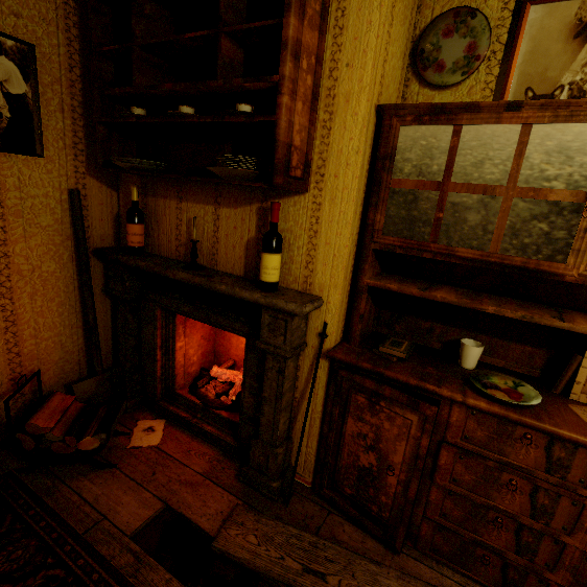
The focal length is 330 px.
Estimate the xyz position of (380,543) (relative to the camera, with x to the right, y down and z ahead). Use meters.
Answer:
(0.47, 1.34, 1.81)

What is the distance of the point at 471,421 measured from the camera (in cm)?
154

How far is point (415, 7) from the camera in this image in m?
1.77

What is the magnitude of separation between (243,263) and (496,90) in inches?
65.2

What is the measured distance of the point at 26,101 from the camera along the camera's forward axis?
1.92m

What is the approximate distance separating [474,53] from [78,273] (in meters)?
2.79

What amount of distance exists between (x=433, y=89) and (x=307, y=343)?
5.27 ft

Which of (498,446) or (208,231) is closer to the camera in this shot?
(498,446)

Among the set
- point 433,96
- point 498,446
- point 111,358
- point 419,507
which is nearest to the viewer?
point 498,446

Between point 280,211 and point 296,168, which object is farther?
point 280,211

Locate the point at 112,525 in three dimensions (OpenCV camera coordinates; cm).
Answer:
(-94, 120, 176)

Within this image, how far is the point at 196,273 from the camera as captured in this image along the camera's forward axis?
204 cm

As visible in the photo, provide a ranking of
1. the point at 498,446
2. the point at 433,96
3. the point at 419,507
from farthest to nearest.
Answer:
the point at 433,96
the point at 419,507
the point at 498,446

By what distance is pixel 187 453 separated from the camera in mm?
2278

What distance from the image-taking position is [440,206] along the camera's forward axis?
5.00 feet

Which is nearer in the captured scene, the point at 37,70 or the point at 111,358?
the point at 37,70

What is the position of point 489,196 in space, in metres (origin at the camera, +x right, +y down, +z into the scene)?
(0.84, -0.42, 1.41)

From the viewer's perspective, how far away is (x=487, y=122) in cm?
136

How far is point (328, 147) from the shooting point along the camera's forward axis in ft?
5.41

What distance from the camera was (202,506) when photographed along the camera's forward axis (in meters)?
1.92

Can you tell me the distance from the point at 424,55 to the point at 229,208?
139 centimetres

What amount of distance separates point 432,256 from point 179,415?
6.88 feet

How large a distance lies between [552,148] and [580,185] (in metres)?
0.18
